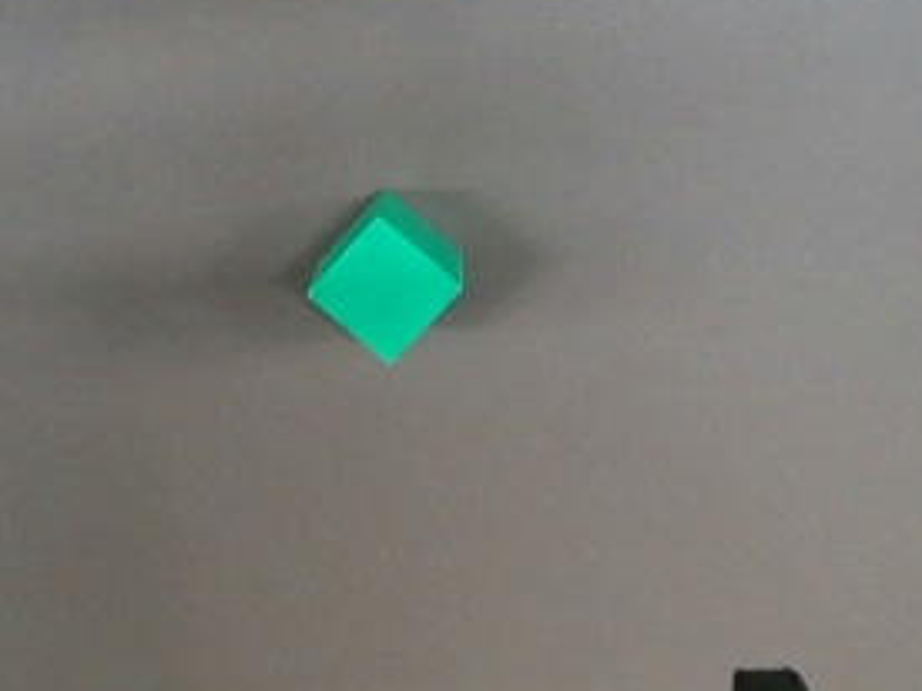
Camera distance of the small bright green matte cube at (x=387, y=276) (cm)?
40
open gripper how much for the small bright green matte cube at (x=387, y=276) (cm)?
4
